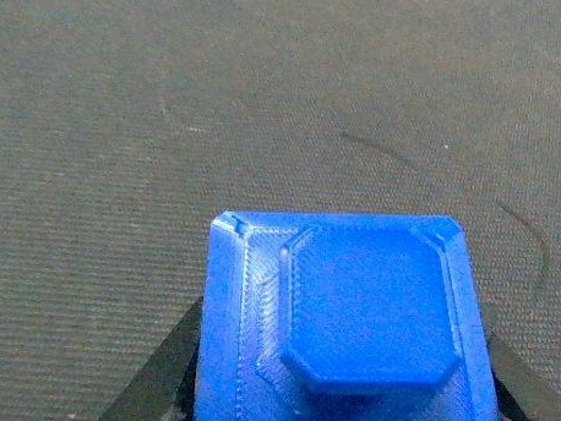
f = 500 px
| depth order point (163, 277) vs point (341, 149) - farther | Point (341, 149) |
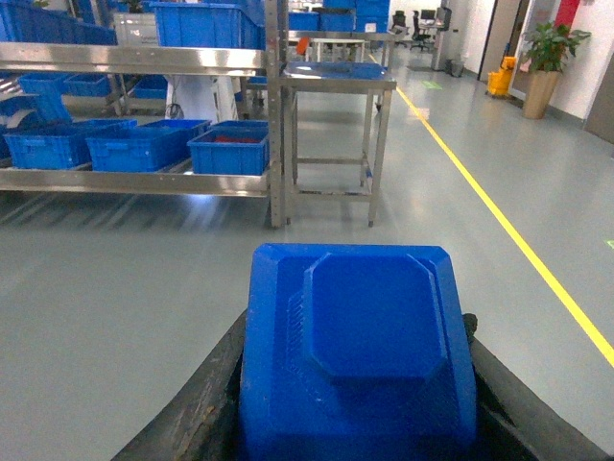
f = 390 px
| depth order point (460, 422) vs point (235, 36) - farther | Point (235, 36) |
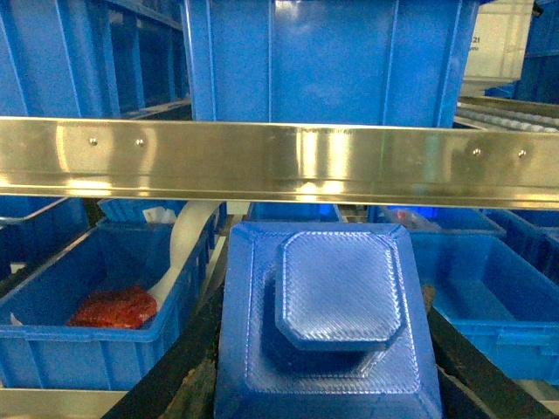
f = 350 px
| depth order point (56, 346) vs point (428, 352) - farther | Point (56, 346) |
